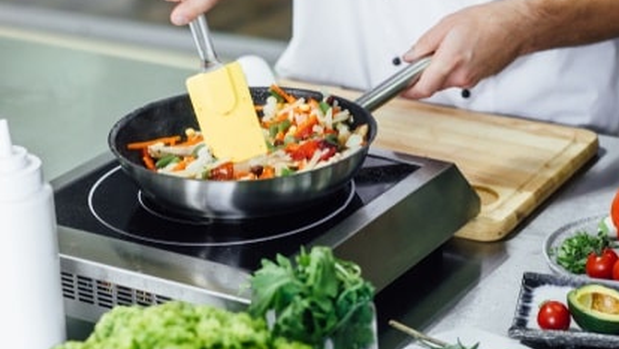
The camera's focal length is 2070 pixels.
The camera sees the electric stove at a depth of one hundred ninety-nine centimetres.
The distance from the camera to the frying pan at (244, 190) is one hundred ninety-eight centimetres.
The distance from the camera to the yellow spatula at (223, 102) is two hundred seven centimetres.
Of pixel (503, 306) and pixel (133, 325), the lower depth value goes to pixel (133, 325).
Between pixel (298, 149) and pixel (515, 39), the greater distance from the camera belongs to pixel (515, 39).
